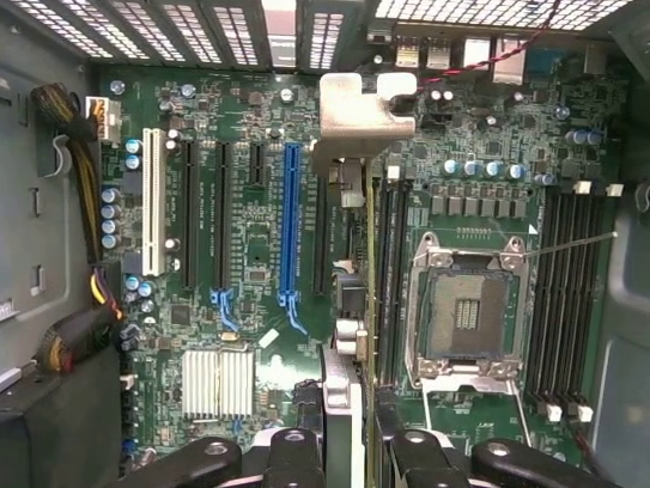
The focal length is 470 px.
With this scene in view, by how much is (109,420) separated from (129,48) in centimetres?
20.4

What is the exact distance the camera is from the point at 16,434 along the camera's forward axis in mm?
178

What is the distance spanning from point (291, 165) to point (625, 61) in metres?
0.215

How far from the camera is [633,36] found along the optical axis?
9.17 inches

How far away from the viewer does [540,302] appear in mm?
302

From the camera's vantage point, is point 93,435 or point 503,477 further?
point 93,435

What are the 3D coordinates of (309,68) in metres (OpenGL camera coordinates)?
(-0.009, 0.101, -0.274)

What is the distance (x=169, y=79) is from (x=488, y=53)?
0.603ft

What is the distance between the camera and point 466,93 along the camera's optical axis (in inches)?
11.43

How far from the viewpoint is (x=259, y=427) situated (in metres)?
0.302

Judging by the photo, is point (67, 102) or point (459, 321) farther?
point (459, 321)

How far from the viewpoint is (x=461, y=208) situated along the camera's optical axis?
0.969ft

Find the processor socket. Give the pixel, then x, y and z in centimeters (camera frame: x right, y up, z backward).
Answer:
[463, 315], at (8.9, -4.6, -30.3)

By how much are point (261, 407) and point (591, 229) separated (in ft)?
0.787

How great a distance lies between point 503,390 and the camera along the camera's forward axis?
0.974 feet

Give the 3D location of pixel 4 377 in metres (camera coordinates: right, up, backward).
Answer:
(-0.141, -0.059, -0.200)

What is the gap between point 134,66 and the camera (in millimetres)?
279

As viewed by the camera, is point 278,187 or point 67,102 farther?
point 278,187
